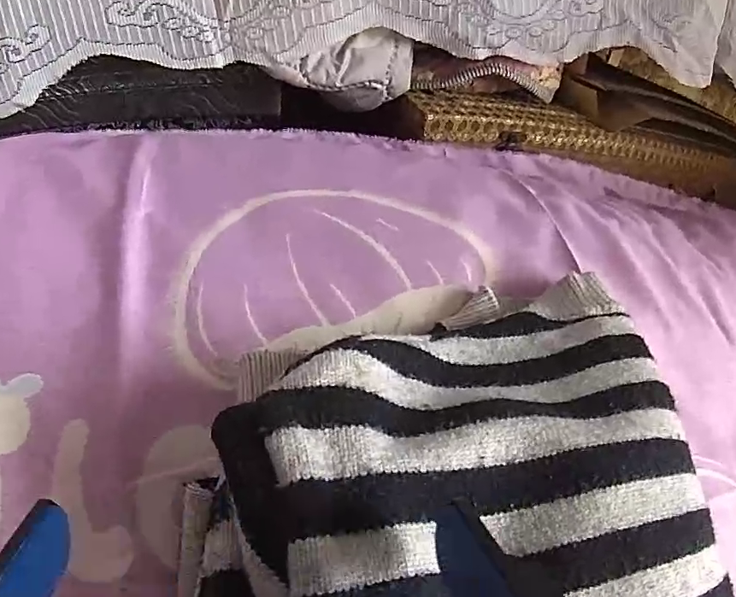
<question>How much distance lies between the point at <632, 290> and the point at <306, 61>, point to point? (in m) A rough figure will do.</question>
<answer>0.29</answer>
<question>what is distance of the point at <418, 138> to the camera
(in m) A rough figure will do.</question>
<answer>0.42</answer>
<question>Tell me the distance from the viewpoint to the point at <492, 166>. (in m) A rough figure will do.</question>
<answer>0.37</answer>
